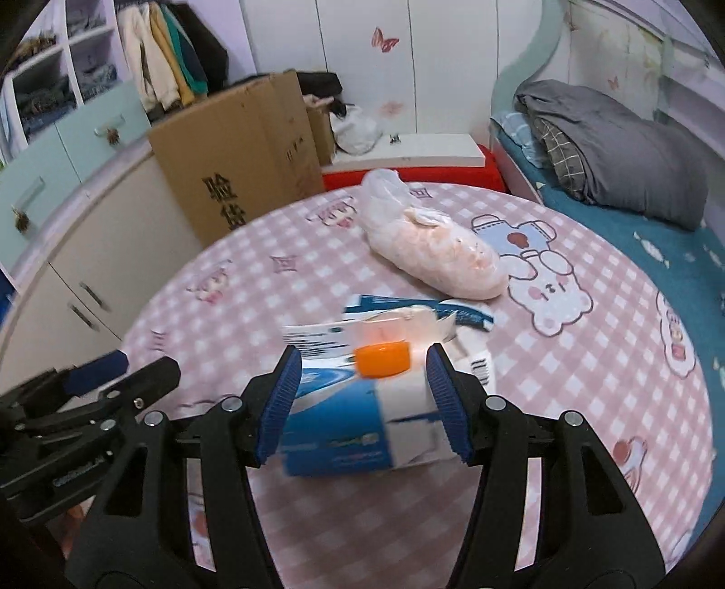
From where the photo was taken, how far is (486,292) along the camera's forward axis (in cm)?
15.5

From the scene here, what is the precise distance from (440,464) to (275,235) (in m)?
0.24

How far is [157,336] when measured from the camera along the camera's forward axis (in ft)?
0.66

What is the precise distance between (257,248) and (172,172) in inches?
29.19

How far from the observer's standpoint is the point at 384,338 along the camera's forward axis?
0.15 meters

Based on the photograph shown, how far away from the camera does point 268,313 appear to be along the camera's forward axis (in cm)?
20.3

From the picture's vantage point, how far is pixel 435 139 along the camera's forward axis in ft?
3.73

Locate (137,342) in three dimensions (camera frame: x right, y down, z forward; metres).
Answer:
(-0.220, 0.061, 0.199)

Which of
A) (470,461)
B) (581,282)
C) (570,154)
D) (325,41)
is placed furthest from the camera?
(325,41)

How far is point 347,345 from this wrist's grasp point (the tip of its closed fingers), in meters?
0.03

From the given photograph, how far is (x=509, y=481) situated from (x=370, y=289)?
0.17 meters

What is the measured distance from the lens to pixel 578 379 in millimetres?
131

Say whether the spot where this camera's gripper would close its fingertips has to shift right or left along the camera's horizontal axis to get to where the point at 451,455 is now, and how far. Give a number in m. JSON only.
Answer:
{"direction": "right", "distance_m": 0.043}

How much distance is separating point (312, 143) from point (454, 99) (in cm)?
70.8

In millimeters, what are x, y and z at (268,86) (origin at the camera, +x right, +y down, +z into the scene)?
(-256, -511, 581)

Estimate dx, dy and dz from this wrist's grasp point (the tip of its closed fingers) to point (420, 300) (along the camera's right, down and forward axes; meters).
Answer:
(0.037, -0.022, 0.058)

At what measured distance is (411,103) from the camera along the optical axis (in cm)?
110.8

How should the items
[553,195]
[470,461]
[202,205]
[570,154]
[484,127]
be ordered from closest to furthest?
1. [470,461]
2. [570,154]
3. [553,195]
4. [202,205]
5. [484,127]

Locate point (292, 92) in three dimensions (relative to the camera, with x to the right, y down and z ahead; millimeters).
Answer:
(-229, -587, 718)

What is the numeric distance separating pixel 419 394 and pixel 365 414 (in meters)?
0.03

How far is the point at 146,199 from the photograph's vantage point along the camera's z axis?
2.190 ft

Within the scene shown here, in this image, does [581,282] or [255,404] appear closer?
[255,404]

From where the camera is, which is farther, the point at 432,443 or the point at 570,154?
the point at 570,154

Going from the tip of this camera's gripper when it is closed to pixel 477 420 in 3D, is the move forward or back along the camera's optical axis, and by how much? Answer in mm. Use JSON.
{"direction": "back", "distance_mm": 58}

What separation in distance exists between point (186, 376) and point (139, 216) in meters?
0.79

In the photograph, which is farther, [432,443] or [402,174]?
[402,174]

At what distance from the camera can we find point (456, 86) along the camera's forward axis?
3.301 ft
